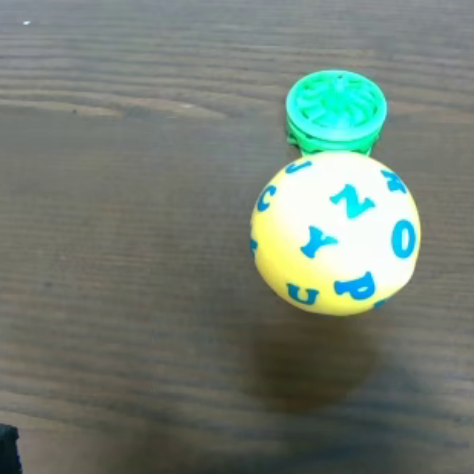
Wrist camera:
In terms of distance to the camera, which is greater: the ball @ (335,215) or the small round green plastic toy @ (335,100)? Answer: The small round green plastic toy, it's more distant.
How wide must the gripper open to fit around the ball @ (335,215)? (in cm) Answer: 6.0 centimeters
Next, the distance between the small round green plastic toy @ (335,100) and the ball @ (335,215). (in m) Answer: Roughly 0.115 meters in a straight line.
